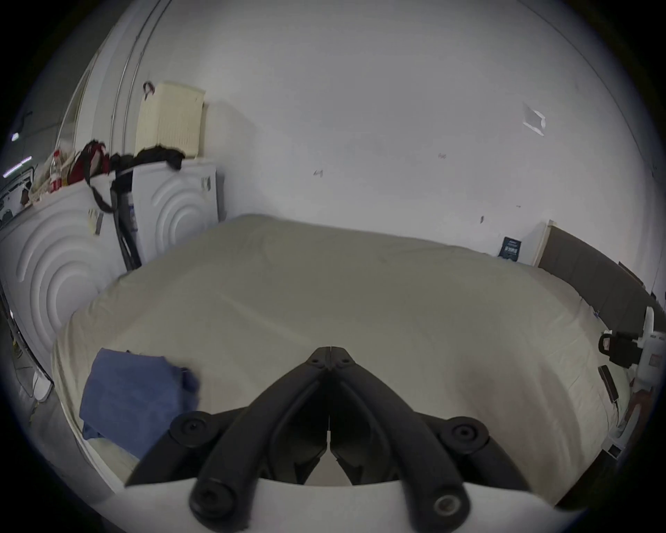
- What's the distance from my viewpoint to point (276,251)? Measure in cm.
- About 63.7 centimeters.
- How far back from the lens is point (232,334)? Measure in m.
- The camera is 0.309 meters from point (232,334).
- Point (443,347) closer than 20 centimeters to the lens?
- No
